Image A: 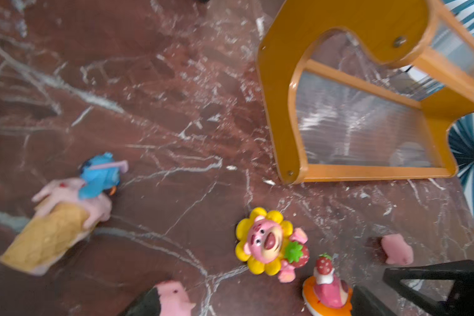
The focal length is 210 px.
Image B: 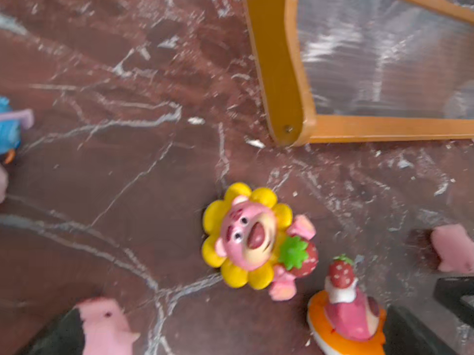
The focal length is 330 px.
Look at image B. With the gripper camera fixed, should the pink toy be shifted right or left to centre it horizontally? Left.
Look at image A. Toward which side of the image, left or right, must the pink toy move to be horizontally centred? Left.
